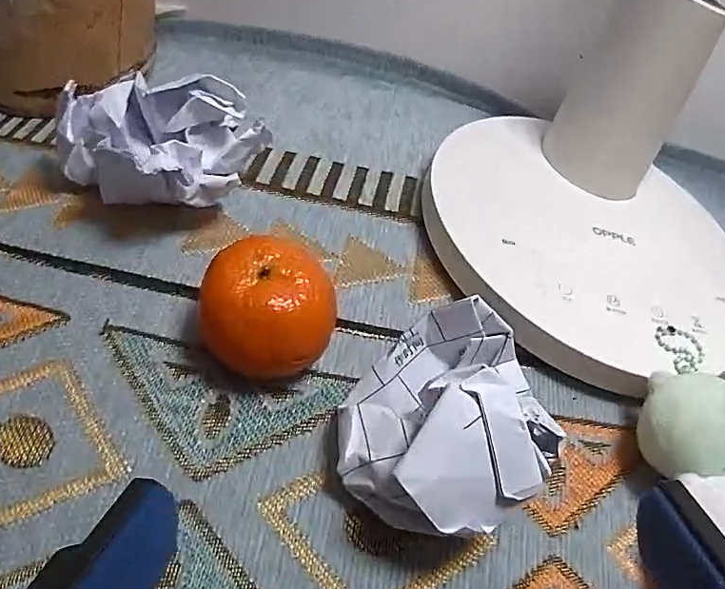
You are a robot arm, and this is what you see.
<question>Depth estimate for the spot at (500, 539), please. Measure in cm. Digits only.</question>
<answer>14.5</answer>
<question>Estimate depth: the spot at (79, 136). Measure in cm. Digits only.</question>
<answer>18.2</answer>
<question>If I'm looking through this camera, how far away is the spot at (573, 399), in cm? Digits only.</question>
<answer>18.3</answer>
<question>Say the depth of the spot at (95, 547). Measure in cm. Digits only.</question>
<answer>8.2</answer>
